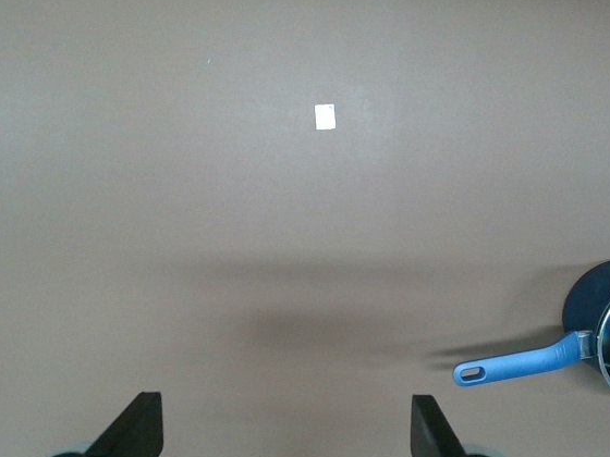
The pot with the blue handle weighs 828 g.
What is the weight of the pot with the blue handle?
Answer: The pot with the blue handle weighs 828 g.
Is the pot at pixel (590,303) more than 0.3 m from where the picture was taken?
Answer: Yes.
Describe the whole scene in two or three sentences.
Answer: A mostly empty grey-beige surface fills the view, with a small white square on it towards the top. A dark blue pot with a lighter blue handle is partly cut off at the right edge. Two dark gripper fingers show at the bottom.
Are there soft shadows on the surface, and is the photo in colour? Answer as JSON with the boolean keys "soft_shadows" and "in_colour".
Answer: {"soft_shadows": true, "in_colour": true}
What is the true 3D distance from the surface at (199,301) to the surface at (412,254)?
Answer: 0.296 m.
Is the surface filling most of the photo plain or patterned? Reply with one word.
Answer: Plain
